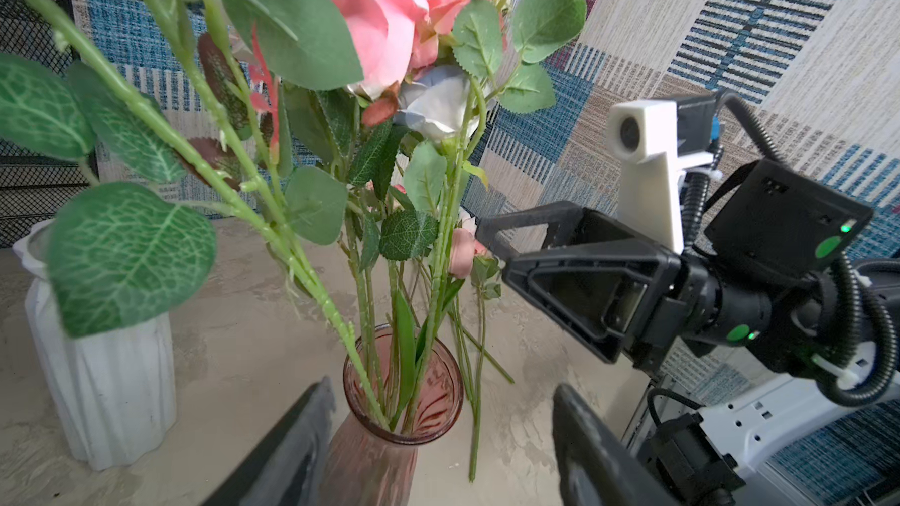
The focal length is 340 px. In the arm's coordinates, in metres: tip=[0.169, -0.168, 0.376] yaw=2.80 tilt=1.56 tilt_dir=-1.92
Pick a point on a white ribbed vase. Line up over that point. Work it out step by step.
White ribbed vase: at (110, 389)
Spot straight below the gripper: below the image
Error right in the image ≈ -0.208 m
Error up in the image ≈ 0.128 m
Image right, in the arm's axes = (cos(yaw), sin(yaw)) = (cos(2.80), sin(2.80)) = (-0.942, 0.335)
Image up, in the arm's axes = (-sin(yaw), cos(yaw)) = (-0.335, -0.942)
Move = error right × image right + error up × image up = -0.208 × (-0.942, 0.335) + 0.128 × (-0.335, -0.942) = (0.153, -0.190) m
New position = tip + move = (0.169, -0.168) + (0.153, -0.190) = (0.322, -0.358) m
Length of the move = √(0.153² + (-0.190)²) = 0.244 m
Lined up already (within 0.02 m)? 0.244 ≥ 0.02, so no
